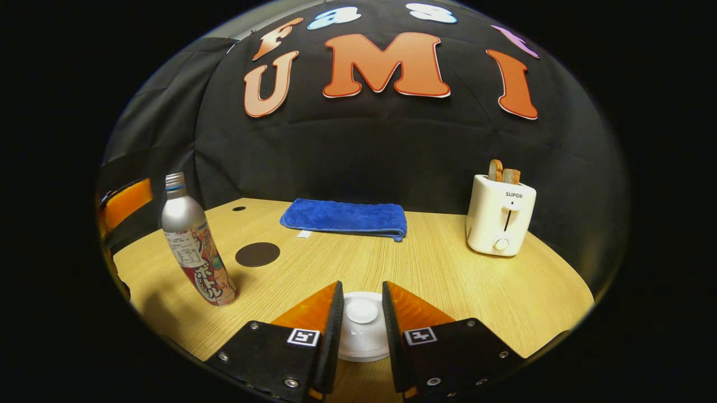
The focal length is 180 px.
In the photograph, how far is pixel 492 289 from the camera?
196mm

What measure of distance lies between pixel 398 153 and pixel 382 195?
15.4 centimetres

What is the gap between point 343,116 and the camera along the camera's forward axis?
47.4cm

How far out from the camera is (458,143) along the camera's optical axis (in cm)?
42.2

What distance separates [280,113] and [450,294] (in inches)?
28.92

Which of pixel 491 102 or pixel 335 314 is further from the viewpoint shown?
pixel 491 102

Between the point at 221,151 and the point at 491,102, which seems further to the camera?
the point at 221,151

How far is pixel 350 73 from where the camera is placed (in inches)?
15.85

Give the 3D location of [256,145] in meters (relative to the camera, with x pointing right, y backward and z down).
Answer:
(-0.414, -0.590, -0.279)

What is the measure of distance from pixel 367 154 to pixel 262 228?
1.266 feet

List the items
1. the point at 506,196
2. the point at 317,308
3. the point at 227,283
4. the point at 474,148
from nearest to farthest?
the point at 317,308 → the point at 227,283 → the point at 506,196 → the point at 474,148

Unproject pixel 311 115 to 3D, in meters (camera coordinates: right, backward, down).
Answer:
(-0.155, -0.493, -0.334)

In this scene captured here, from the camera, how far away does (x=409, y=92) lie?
392 millimetres

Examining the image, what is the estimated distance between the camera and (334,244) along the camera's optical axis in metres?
0.37

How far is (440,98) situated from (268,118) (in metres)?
0.59

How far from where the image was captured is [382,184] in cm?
54.1

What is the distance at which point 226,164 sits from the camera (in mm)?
669
